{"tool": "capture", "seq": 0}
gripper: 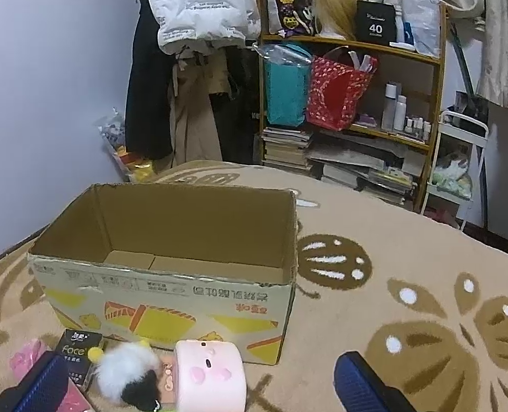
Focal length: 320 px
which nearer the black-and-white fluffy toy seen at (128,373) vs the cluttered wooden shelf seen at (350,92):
black-and-white fluffy toy
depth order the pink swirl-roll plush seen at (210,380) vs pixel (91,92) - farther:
pixel (91,92)
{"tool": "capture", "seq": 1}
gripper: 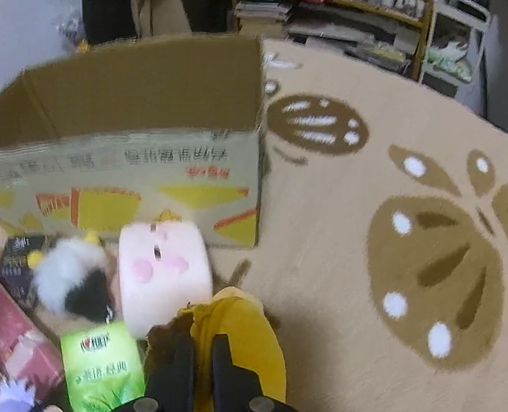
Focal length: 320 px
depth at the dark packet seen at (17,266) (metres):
0.204
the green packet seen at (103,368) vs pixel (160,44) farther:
pixel (160,44)
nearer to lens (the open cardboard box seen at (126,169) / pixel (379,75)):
open cardboard box seen at (126,169)
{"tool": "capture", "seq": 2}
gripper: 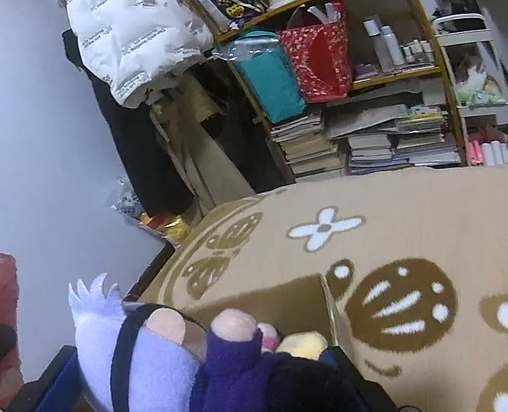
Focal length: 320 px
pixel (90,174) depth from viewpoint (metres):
1.174
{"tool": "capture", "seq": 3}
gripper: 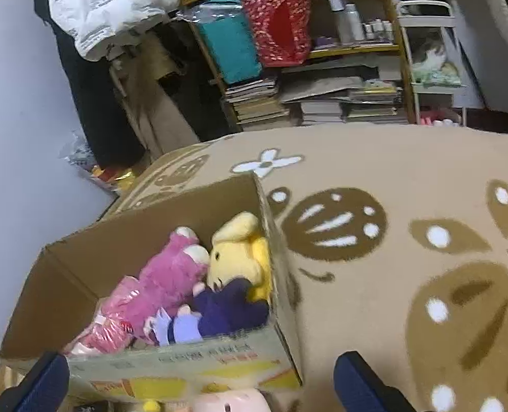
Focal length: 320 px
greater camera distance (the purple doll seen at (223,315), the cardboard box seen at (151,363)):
purple doll
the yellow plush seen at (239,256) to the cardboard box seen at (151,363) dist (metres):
0.095
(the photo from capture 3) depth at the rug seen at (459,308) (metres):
0.226
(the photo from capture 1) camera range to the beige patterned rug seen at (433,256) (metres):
0.243
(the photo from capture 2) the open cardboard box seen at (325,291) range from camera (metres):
0.204
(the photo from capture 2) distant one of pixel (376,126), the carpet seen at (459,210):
pixel (376,126)
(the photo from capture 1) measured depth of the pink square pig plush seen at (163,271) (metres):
0.163
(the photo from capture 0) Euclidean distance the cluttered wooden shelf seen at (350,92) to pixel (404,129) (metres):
0.292
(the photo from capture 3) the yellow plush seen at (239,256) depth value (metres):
0.222
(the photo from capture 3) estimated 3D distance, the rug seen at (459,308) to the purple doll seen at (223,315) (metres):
0.207
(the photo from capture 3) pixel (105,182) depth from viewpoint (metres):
1.211
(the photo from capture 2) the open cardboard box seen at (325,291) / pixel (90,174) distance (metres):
1.219
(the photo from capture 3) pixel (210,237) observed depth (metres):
0.296
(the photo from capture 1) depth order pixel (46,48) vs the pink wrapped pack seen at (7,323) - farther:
pixel (46,48)
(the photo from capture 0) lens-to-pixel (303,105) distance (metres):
1.155
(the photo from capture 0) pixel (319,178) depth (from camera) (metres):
1.314
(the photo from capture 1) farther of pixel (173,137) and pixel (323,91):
pixel (323,91)
